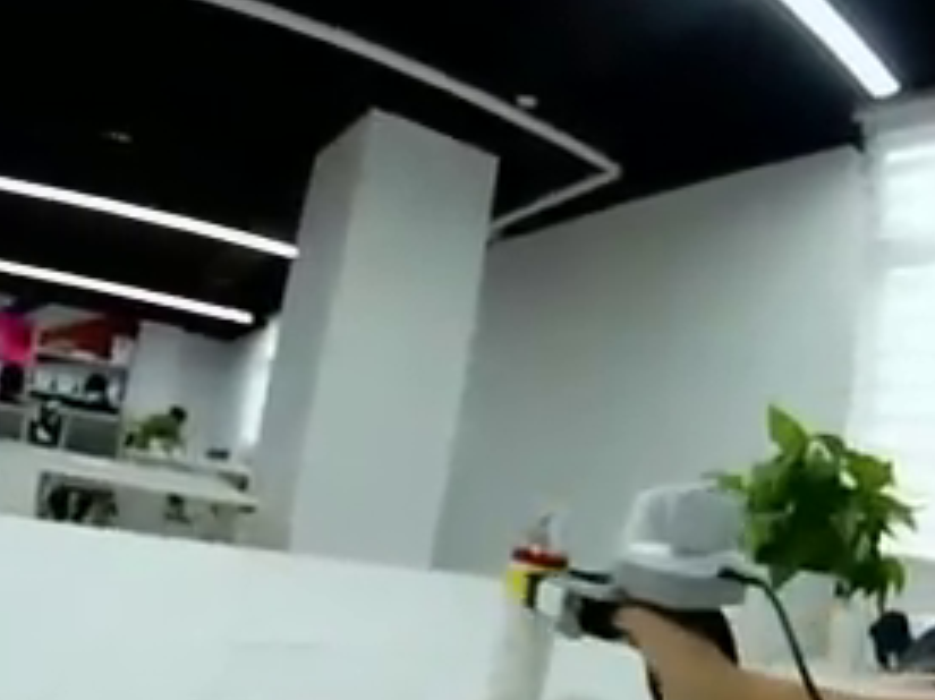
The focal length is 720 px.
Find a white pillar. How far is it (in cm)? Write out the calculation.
Location: (392, 229)
Edge pixels: (282, 322), (466, 354)
Apparent size = √((466 − 282)² + (354 − 322)²) = 187 px
Physical size ≈ 91.1 cm
Distance = focal length × physical size / apparent size = 720 × 91.1 / 187 = 350.8 cm
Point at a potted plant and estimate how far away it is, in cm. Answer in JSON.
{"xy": [824, 508], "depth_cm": 93.6}
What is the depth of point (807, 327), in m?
2.469
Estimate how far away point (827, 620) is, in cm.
91.3
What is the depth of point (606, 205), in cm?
364.4
